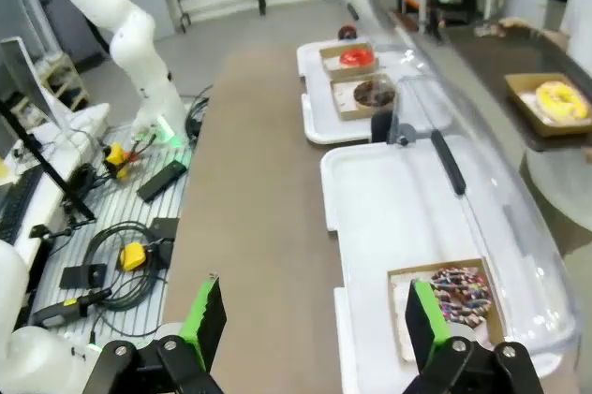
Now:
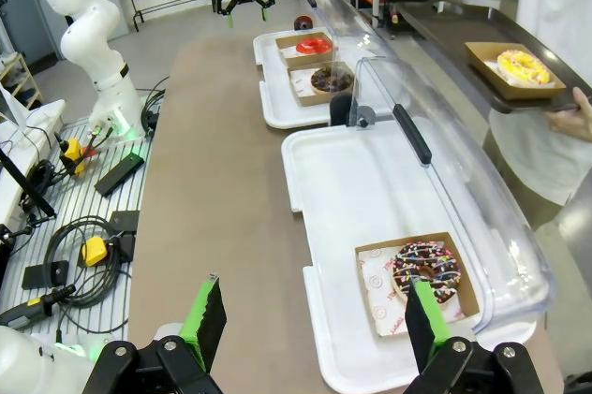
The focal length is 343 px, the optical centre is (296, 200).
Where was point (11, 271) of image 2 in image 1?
[50, 271]
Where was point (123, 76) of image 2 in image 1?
[168, 81]
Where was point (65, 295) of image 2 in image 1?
[101, 297]
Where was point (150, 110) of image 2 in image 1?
[194, 118]
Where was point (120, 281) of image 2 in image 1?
[157, 287]
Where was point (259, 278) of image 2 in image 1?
[291, 296]
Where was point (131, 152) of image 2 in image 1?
[174, 159]
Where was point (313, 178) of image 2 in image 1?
[351, 196]
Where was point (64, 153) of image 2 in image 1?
[106, 158]
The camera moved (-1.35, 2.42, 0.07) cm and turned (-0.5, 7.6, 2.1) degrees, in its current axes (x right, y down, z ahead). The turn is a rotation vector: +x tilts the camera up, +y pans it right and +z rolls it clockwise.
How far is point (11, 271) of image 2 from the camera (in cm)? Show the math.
Same point in image 1: (50, 271)
Lens distortion: too large to triangulate
Estimated depth ≈ 66.3 cm
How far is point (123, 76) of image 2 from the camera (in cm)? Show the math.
Same point in image 1: (168, 81)
Lens distortion: too large to triangulate
Estimated depth ≈ 85.0 cm
